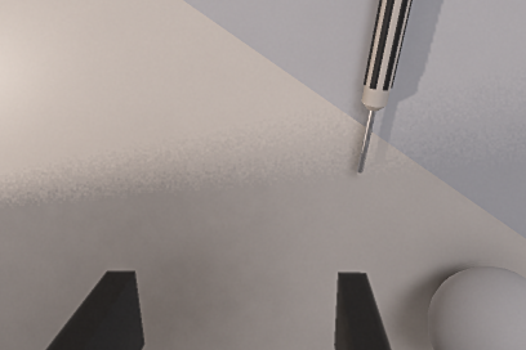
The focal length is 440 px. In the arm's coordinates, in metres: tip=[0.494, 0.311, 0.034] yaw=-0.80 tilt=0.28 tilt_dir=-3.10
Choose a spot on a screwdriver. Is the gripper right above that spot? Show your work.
Screwdriver: pixel (395, 3)
Spot straight below the gripper: (320, 98)
Error right in the picture ~ 0.028 m
Error up in the picture ~ 0.041 m
Picture right, in the arm's axes = (cos(yaw), sin(yaw)) = (cos(-0.80), sin(-0.80)) = (0.697, -0.717)
Picture up, in the arm's axes = (-sin(yaw), cos(yaw)) = (0.717, 0.697)
Move = error right * picture right + error up * picture up = 0.028 * (0.697, -0.717) + 0.041 * (0.717, 0.697) = (0.049, 0.009) m
Goal = tip + move = (0.494, 0.311) + (0.049, 0.009) = (0.543, 0.320) m
Length of the move = sqrt(0.049**2 + 0.009**2) = 0.050 m
Lined up (within 0.02 m)? 0.050 >= 0.02, so no
